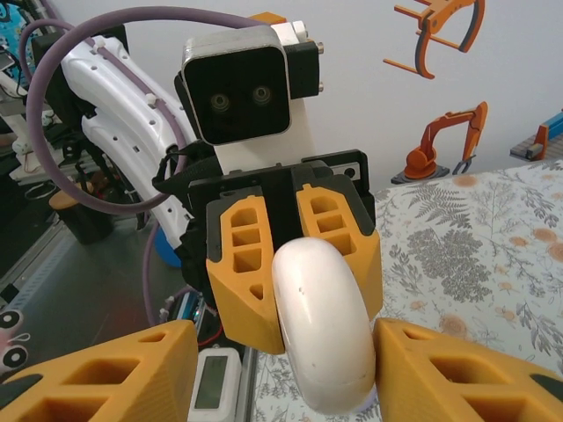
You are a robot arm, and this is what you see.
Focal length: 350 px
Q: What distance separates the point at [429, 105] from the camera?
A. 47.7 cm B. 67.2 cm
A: B
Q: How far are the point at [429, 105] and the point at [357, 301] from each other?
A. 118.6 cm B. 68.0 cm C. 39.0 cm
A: B
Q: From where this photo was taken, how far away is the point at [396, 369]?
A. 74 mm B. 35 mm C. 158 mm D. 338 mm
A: A
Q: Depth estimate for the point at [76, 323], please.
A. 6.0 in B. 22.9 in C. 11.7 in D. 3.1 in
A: B
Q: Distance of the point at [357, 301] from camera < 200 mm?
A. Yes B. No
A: A
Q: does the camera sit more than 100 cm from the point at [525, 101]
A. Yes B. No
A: B
